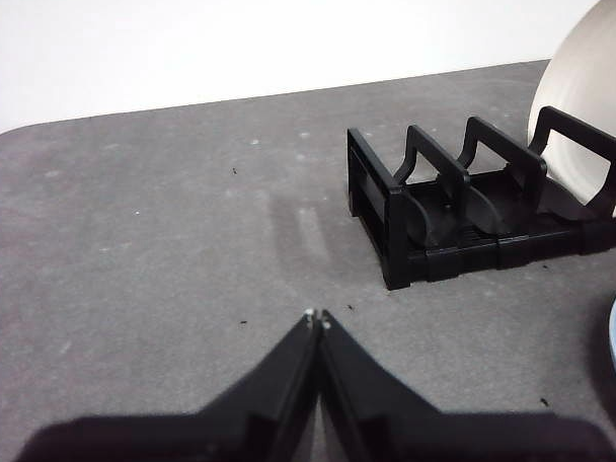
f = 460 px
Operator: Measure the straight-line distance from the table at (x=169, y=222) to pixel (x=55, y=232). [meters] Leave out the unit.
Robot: 0.105
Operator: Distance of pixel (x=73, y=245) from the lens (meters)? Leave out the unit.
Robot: 0.405
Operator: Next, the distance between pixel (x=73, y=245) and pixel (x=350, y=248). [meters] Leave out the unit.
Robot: 0.239
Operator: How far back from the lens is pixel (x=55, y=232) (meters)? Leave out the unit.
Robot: 0.429
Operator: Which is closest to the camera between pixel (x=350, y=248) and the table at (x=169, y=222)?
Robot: pixel (x=350, y=248)
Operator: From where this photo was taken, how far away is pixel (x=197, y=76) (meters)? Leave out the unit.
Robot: 0.724
